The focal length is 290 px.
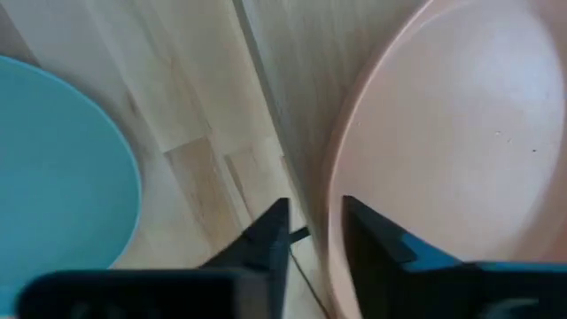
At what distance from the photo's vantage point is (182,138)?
0.237 metres

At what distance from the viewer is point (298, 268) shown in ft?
1.009

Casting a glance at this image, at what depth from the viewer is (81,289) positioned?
1.39 inches

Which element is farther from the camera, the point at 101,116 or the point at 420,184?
the point at 101,116

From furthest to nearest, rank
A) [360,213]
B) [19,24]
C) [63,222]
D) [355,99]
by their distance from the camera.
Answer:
1. [63,222]
2. [19,24]
3. [355,99]
4. [360,213]

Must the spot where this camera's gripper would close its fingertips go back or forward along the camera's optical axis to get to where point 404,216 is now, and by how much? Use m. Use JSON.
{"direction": "forward", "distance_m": 0.028}

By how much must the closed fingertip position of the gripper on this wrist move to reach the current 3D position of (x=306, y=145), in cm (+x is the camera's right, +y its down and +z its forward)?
(-0.4, -2.4, 0.2)

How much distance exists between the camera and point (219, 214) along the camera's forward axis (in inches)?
10.38

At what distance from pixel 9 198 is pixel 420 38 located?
0.922ft

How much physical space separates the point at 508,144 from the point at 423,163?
5.3 centimetres

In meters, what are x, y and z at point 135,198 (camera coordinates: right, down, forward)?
(-0.120, 0.030, 0.222)

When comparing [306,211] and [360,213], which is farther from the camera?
[306,211]

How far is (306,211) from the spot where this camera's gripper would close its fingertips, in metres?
0.012

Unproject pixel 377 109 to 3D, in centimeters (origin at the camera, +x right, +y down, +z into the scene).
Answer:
(3.6, -2.1, 11.7)

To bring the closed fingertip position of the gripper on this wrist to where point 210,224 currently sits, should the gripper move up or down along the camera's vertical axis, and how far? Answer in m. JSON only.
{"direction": "down", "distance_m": 0.041}

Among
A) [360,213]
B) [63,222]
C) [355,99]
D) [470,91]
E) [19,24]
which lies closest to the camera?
[360,213]

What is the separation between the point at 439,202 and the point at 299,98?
0.298ft

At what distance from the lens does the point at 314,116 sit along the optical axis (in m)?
0.109

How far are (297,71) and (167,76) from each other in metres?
0.157

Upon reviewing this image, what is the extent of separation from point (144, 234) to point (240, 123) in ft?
0.413

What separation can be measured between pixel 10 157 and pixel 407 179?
0.849 ft

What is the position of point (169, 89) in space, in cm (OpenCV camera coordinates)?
(-9.4, -5.5, 22.5)

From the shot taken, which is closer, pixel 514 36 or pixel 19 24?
pixel 514 36

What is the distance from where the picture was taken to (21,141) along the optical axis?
199mm

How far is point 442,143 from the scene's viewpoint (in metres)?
0.133

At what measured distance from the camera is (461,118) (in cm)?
13.3

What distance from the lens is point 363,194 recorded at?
0.126 metres
